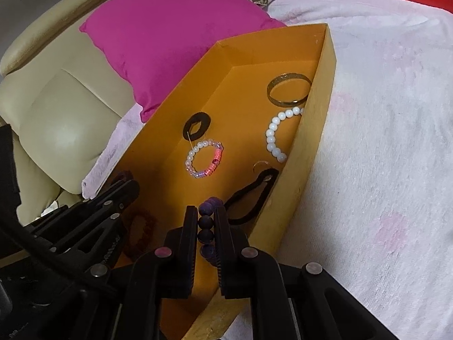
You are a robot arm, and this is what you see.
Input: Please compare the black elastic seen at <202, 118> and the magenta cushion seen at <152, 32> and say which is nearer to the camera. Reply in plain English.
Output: Closer: the black elastic
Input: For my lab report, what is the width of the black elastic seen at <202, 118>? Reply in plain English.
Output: Probably around 0.05 metres.
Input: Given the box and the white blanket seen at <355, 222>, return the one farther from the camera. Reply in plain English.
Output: The box, it's more distant.
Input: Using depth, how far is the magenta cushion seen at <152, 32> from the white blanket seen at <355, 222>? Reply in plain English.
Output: Looks like 0.44 metres.
